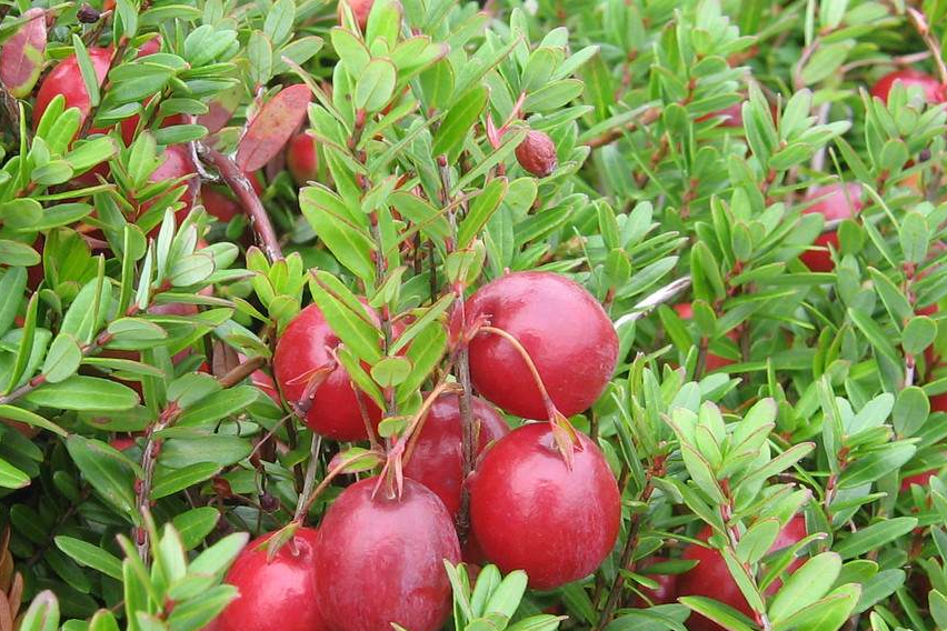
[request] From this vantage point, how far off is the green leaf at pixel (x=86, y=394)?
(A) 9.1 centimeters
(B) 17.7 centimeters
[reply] B
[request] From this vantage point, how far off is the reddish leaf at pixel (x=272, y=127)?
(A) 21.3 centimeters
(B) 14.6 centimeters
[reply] A
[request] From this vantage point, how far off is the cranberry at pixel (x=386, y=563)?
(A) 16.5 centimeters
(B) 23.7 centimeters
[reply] A
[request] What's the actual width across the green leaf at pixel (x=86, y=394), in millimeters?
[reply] 4 millimeters.
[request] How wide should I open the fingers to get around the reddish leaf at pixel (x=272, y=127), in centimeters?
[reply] 0.5 centimeters.
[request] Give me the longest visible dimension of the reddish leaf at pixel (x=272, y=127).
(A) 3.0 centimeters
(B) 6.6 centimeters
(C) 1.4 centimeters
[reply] C
